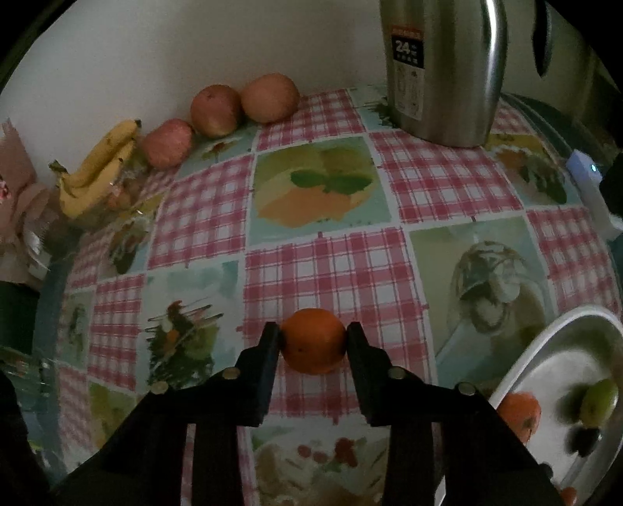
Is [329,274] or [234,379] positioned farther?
[329,274]

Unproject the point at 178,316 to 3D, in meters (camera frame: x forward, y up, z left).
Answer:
(0.178, -0.042, 0.112)

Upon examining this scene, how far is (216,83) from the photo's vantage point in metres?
0.245

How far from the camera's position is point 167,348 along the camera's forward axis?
0.169 m

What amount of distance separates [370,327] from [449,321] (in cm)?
5.3

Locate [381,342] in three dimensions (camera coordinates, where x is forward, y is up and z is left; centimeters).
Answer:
(13.7, -4.6, -4.3)

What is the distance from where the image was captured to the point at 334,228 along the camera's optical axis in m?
0.176

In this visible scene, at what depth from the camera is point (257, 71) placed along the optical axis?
0.240 metres

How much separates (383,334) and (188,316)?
0.151 meters

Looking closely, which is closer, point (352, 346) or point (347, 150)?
point (352, 346)

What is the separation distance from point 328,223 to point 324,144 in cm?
10.0

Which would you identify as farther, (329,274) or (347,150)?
(347,150)

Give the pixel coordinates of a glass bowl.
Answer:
(117, 195)

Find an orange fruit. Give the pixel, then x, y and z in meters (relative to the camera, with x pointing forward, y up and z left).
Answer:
(314, 341), at (0.114, -0.036, -0.002)

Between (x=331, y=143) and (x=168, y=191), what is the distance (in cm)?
20.9

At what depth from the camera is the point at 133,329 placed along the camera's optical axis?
0.609 ft

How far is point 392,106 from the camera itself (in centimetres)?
20.6

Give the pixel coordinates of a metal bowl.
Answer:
(518, 374)

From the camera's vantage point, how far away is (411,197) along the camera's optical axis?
172mm

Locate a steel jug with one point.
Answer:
(448, 70)

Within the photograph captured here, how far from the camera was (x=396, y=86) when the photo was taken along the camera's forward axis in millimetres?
174
